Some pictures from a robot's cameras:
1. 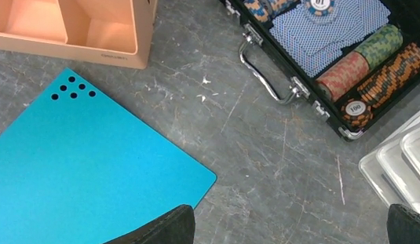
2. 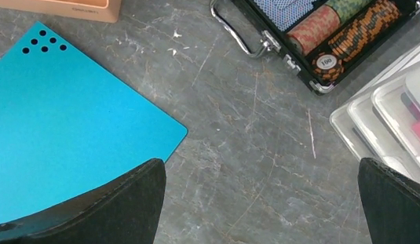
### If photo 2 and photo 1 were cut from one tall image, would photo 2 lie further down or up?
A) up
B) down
B

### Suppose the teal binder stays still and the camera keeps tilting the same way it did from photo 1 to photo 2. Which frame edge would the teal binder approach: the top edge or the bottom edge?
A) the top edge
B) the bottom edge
A

